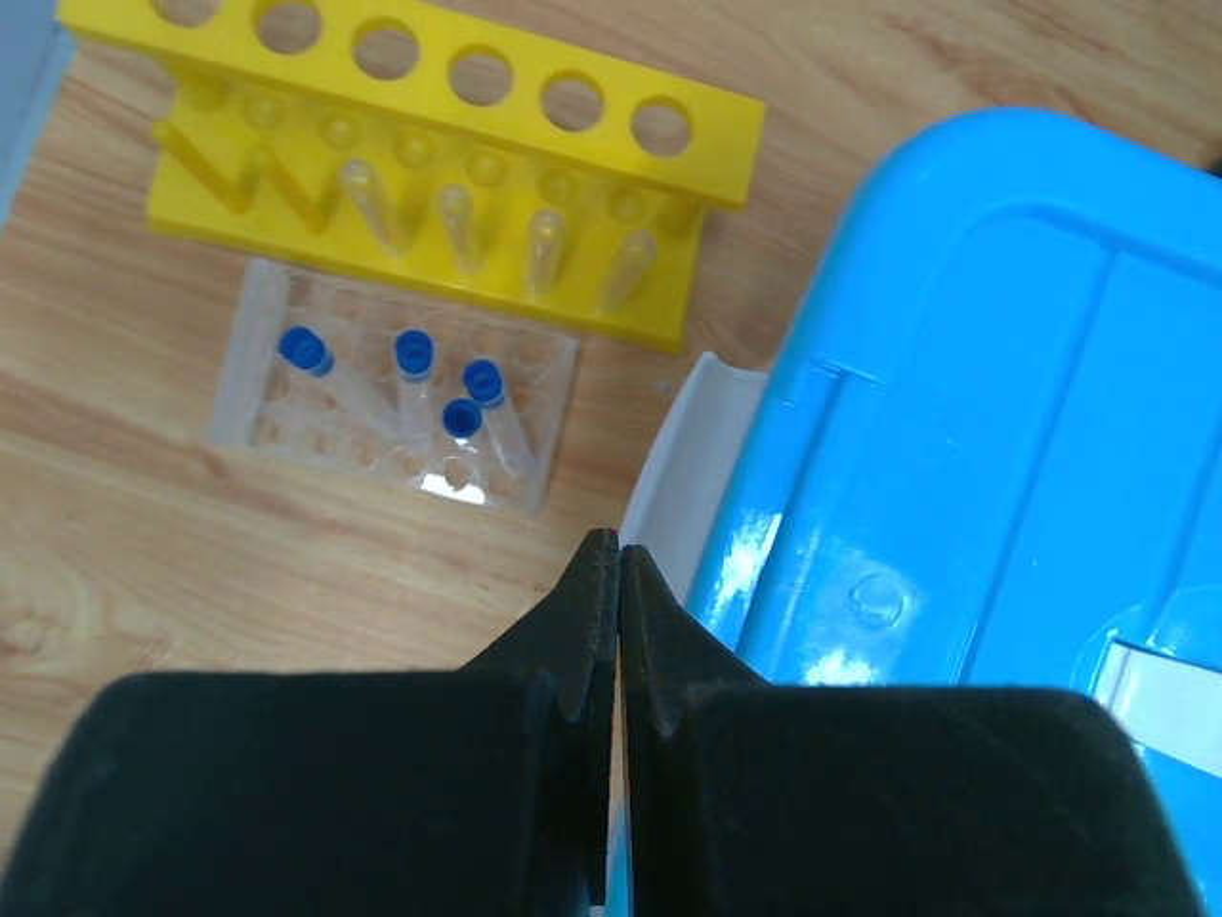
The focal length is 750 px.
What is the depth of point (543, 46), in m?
0.252
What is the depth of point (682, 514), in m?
0.203
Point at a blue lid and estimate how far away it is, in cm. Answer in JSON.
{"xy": [413, 348], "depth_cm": 25.8}
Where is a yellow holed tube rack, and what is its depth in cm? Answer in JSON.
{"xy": [264, 128], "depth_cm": 31.6}
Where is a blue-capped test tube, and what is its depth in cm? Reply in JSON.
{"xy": [482, 377], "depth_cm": 26.2}
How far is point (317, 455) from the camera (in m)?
0.323
